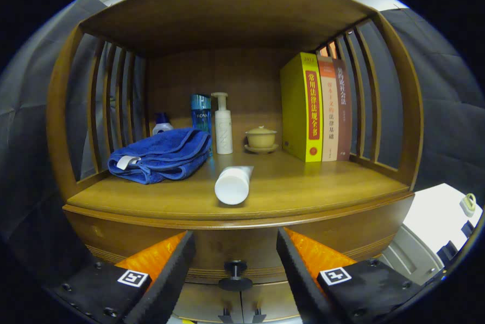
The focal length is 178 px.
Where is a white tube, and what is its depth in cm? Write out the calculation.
Position in the image: (233, 183)
Edges: (216, 181), (249, 187)
Apparent size = sqrt((249 - 216)^2 + (187 - 181)^2) = 34 px
Real size: about 3.4 cm
Depth = focal length * real size / apparent size = 178 * 3.4 / 34 = 17.8 cm
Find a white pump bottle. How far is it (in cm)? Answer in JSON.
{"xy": [222, 123], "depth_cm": 46.1}
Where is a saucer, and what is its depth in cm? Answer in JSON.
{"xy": [260, 150], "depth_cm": 43.7}
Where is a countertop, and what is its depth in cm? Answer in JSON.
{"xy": [319, 189], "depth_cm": 21.9}
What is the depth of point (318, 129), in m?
0.346
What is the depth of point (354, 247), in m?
0.183
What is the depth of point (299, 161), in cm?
36.5
